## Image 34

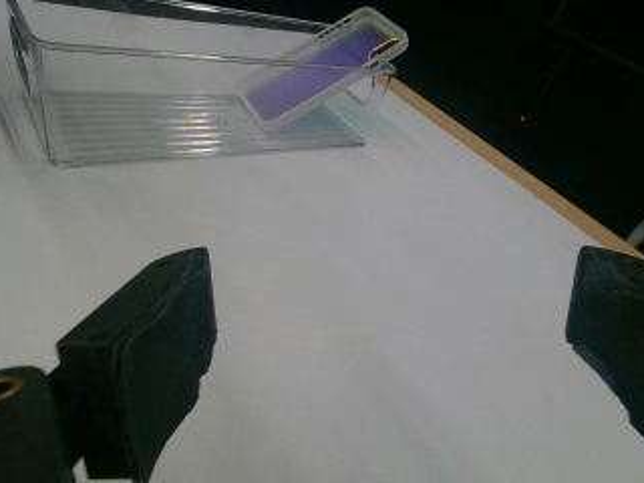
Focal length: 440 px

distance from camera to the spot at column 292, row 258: 26.4 cm
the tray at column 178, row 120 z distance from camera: 34.9 cm
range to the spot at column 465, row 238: 33.2 cm
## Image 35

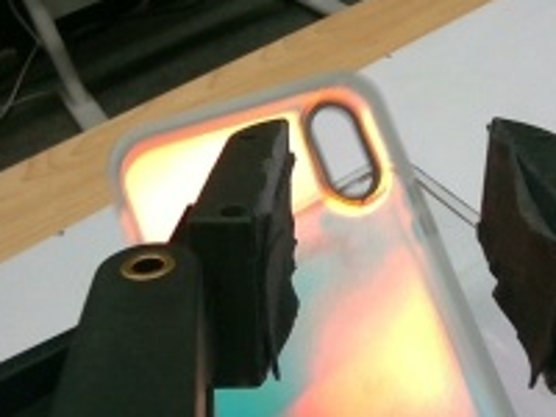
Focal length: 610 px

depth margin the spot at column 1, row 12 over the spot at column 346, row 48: 106.6 cm
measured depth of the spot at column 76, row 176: 34.8 cm
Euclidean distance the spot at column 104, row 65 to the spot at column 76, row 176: 150.3 cm
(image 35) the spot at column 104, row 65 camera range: 175.2 cm
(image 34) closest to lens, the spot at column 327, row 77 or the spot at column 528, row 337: the spot at column 528, row 337
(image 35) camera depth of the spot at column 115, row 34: 187.7 cm
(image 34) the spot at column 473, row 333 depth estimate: 25.5 cm
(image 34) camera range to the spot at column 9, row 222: 23.0 cm
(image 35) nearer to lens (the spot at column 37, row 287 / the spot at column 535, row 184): the spot at column 535, row 184
